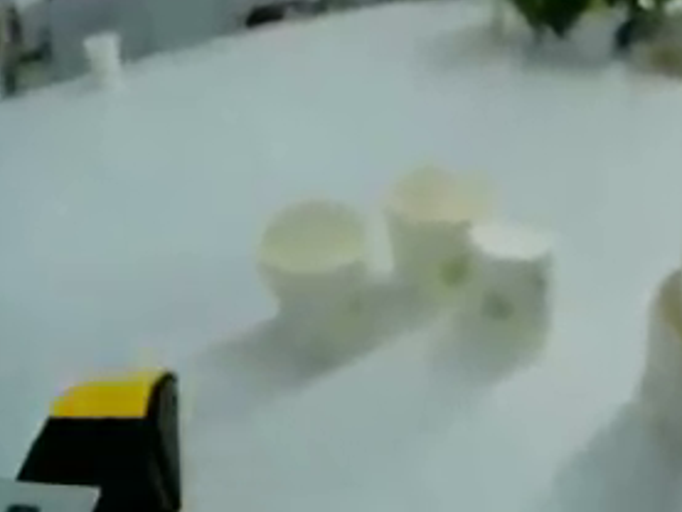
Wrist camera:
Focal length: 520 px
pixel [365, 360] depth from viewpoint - 34.0 centimeters
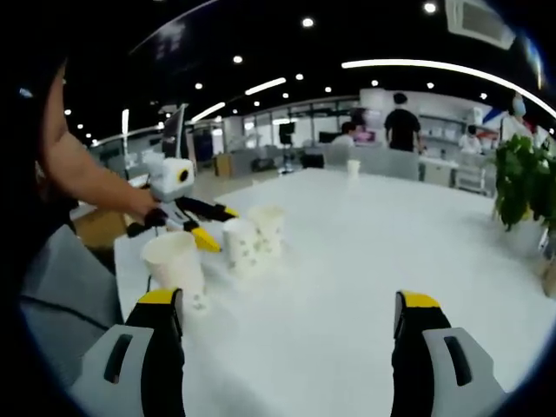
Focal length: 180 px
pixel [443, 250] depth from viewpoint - 27.8 centimeters
